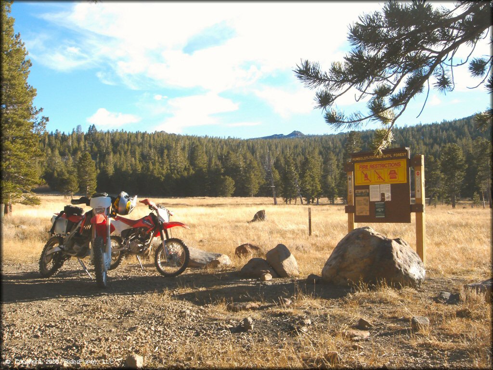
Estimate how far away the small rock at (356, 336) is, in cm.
354.3
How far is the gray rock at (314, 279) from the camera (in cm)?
600.4
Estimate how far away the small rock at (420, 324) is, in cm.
374.2
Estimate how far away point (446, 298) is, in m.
4.943
